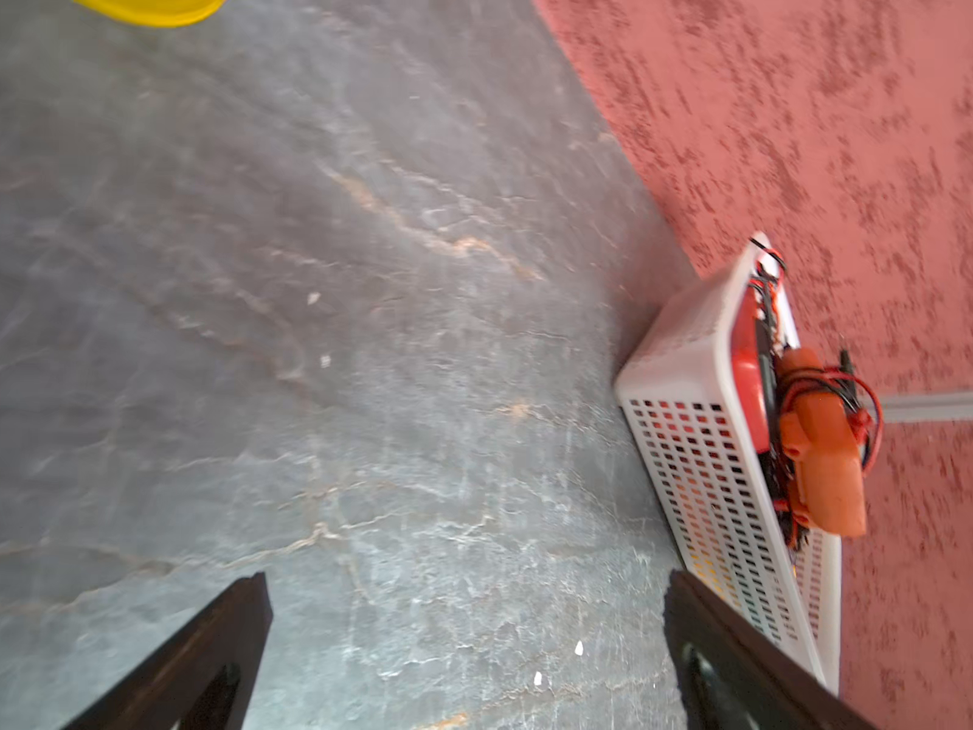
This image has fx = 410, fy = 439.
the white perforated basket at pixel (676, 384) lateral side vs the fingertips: Right.
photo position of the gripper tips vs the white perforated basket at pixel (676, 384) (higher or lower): Lower.
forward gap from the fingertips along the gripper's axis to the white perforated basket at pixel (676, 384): 21.5cm.
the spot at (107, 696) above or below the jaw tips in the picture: Below.
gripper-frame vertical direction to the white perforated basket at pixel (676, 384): Down.
